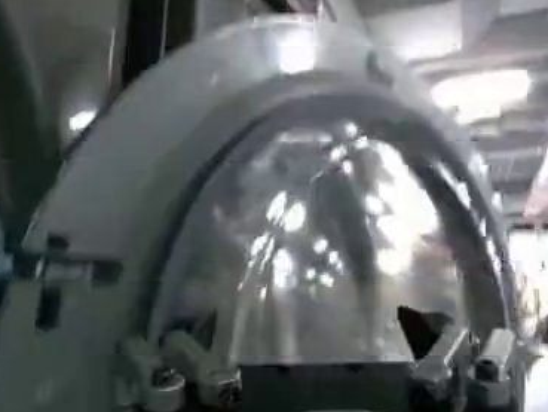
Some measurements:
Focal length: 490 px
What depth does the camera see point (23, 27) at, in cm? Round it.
28 centimeters, roughly.
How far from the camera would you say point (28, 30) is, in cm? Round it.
About 28 centimeters.
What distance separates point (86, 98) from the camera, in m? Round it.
Roughly 0.32 meters.
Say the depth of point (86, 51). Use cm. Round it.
Its depth is about 32 centimeters.
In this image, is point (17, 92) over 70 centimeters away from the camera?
no
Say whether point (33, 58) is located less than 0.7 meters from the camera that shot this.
yes
